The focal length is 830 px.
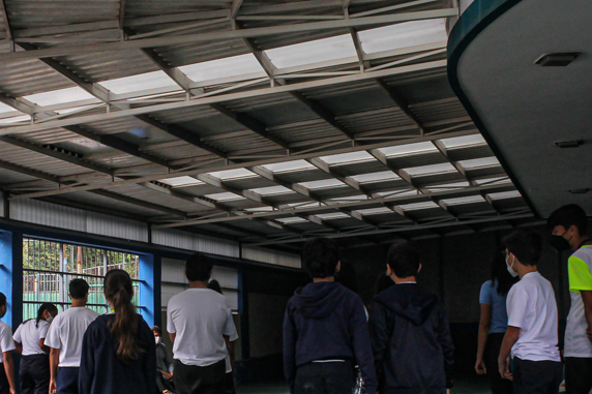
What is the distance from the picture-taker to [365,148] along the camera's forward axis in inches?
451

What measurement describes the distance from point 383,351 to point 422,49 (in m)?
4.05

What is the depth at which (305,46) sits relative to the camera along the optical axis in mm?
7969

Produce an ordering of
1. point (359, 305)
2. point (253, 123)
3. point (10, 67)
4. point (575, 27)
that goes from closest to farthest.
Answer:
point (359, 305), point (575, 27), point (10, 67), point (253, 123)

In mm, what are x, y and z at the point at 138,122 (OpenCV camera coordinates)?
(-1912, -897, 9996)

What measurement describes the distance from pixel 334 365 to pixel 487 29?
9.70 ft

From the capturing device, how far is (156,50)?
7.67 metres

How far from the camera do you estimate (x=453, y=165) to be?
44.6 feet

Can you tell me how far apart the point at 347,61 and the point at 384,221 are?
11704mm

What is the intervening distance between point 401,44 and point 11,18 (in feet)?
12.0

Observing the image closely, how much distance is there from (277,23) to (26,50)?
213 cm

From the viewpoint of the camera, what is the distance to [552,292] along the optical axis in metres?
5.12

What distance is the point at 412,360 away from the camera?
4906 millimetres

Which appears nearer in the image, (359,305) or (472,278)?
(359,305)

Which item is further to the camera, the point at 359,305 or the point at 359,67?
the point at 359,67

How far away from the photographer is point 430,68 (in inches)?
338

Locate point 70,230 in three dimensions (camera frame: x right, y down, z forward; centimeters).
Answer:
(-401, 58, 1445)

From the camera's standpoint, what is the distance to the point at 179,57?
7904 millimetres

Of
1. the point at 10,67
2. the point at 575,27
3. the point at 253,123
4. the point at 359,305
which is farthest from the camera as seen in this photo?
the point at 253,123

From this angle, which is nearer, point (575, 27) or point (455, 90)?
point (575, 27)

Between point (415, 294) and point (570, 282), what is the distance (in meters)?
1.14

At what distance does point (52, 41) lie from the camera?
7012 mm

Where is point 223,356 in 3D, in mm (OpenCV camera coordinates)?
(-538, 1179, 6037)
